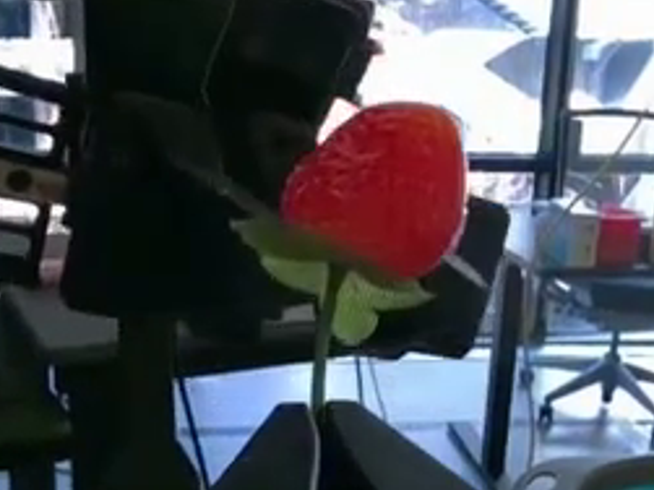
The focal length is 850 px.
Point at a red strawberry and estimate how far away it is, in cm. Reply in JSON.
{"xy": [373, 191], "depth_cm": 10.3}
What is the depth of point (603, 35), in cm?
351.9
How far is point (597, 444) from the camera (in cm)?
293.8
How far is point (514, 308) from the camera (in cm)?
248.6
